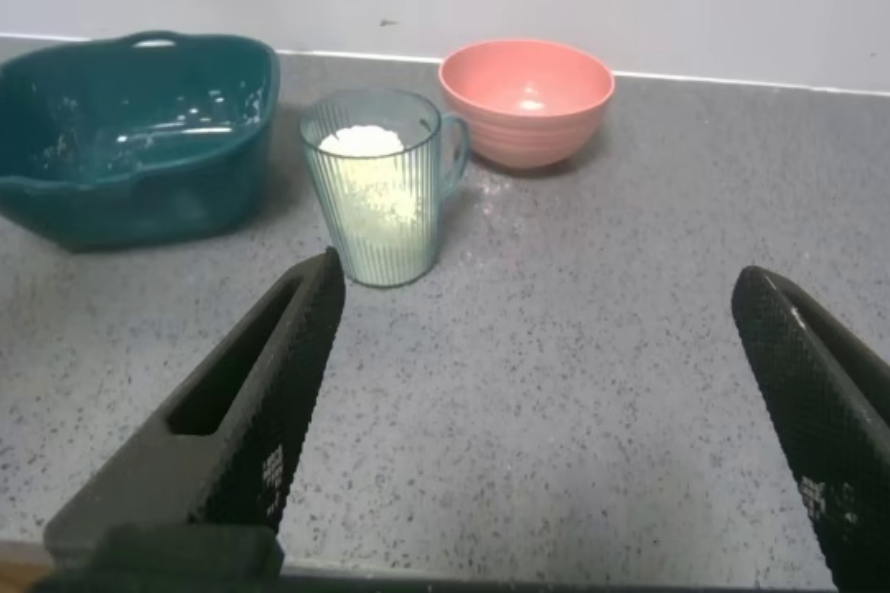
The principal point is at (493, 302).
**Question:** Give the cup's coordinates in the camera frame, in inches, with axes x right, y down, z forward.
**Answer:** (-2.4, -2.5, 12.1)

